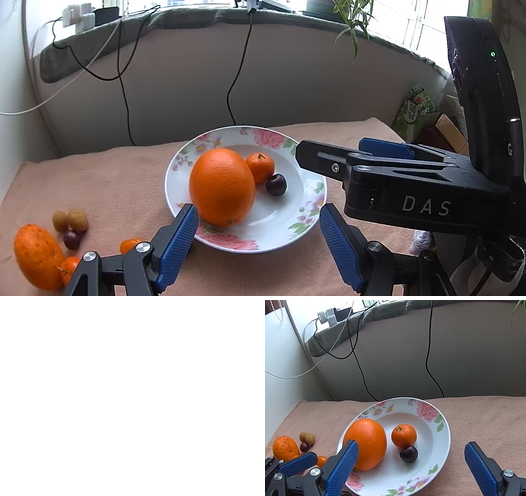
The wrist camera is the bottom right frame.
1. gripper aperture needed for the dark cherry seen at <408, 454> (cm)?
2.5 cm
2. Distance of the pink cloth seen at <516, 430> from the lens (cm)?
18.4 cm
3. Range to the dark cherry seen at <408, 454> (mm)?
187 mm
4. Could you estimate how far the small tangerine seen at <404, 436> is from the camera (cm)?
19.9 cm
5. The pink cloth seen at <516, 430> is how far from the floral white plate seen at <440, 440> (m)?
0.128 m
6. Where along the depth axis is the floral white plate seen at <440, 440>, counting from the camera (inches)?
7.4 in
